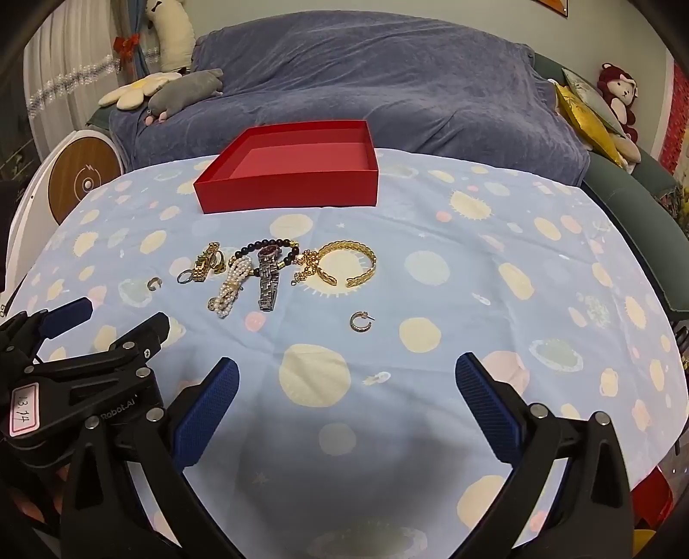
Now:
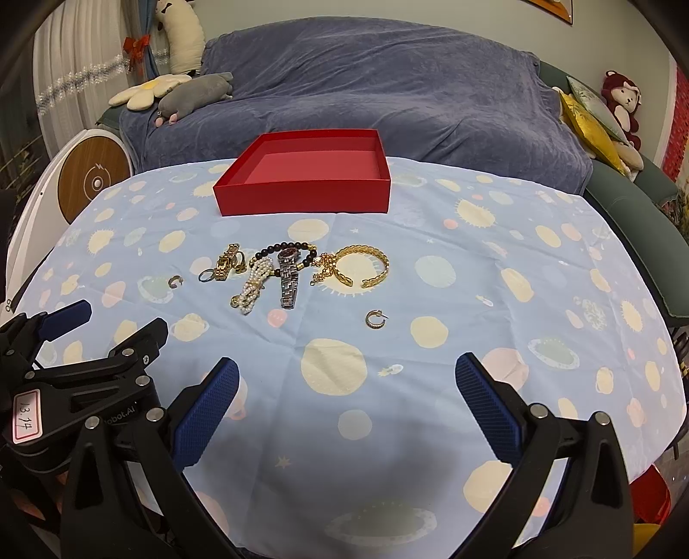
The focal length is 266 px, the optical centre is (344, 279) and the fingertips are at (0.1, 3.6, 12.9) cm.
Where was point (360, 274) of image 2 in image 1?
[345, 273]
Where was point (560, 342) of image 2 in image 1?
[563, 343]
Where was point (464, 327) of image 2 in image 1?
[459, 329]
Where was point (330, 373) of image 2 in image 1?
[310, 382]
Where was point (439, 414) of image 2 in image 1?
[431, 425]
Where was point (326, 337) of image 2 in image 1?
[306, 343]
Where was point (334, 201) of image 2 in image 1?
[320, 194]
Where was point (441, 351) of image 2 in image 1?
[433, 357]
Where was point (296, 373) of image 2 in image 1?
[274, 382]
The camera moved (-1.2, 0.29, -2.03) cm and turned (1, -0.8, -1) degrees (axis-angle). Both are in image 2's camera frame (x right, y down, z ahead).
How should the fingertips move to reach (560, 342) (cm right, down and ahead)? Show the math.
Match in image 1: (563, 343)
Lens distortion: noticeable, but triangulation still works here
With the camera's turn undone = (563, 343) rotated by (-1, 0.8, 1) degrees = (569, 353)
Disparity in y = 353 - 342 = 11 px
Pixels from centre = 353 - 279 = 74 px
Depth = (focal length * move down - pixels from centre * move ahead) / disparity = (266 * 0.29 - 74 * (-2.03)) / 11 = (77.14 - (-150.22)) / 11 = 227.36 / 11 = 20.7 cm
Right of the camera: about 22.9 cm
Down from the camera: about 6.8 cm
From the fingertips = (right, down, depth) - fingertips = (22.9, 6.8, 20.7) - (0.1, 3.6, 12.9) = (22.8, 3.2, 7.8) cm
Between the fingers? no
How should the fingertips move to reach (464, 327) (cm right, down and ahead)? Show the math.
Match in image 1: (459, 329)
Lens distortion: small
With the camera's turn undone = (459, 329) rotated by (-1, 0.8, 1) degrees = (463, 336)
Disparity in y = 336 - 327 = 9 px, too small to triangulate
Depth by eye: about 22.5 cm
Right of the camera: about 11.1 cm
Down from the camera: about 4.5 cm
From the fingertips = (right, down, depth) - fingertips = (11.1, 4.5, 22.5) - (0.1, 3.6, 12.9) = (11.0, 0.9, 9.6) cm
Between the fingers? no
